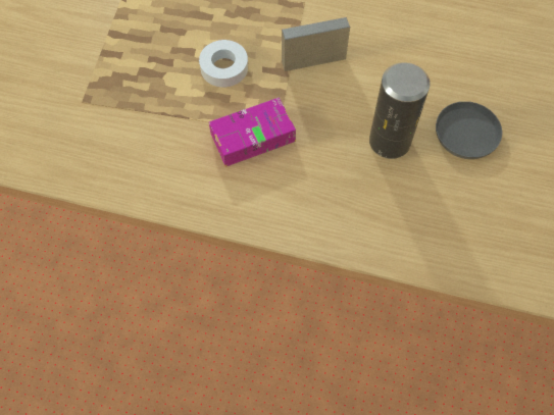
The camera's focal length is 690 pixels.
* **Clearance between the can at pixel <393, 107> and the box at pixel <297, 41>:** 11.3 centimetres
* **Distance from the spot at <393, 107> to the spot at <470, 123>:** 17.0 centimetres
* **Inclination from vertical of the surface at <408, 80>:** 90 deg
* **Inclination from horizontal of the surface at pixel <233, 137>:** 0 deg
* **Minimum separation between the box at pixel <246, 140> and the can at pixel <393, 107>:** 9.3 centimetres
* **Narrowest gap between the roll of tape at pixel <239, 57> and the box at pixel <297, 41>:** 4.6 centimetres
